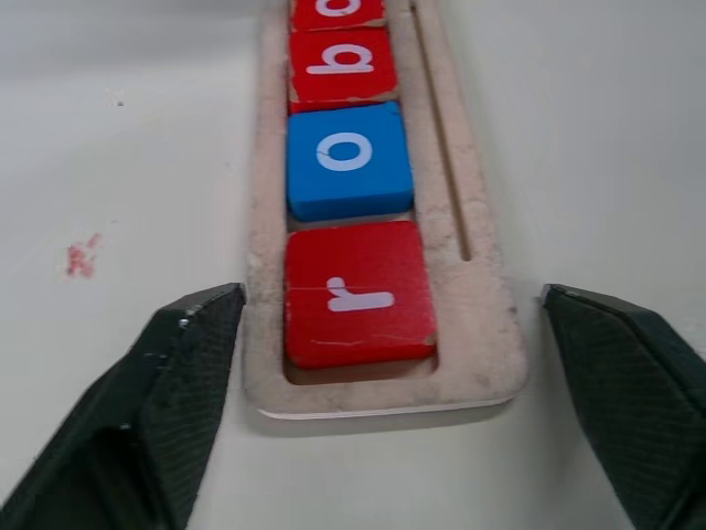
Q: Find the distance between the surface at [494, 366] and the camera. Report lengths in millimeters.
A: 88
Q: 62 millimeters — is the surface at [259, 335] closer than that to the camera? Return a boolean.
A: false
Q: In terms of distance to the camera, which is greater: the surface at [600, 272] or the surface at [193, 465]?
A: surface at [600, 272]
Q: Does the surface at [260, 28] sit beyond the 90 millimeters mark from the camera? Return a boolean.
A: true
Q: Depth to the surface at [431, 54], please. Report lengths in millimeters.
A: 132
Q: quick q: the surface at [258, 247] under 46 millimeters from the cam? Return a boolean.
A: false
Q: In the actual world, the surface at [600, 272] is how far from the surface at [260, 28] in millimeters?
A: 129
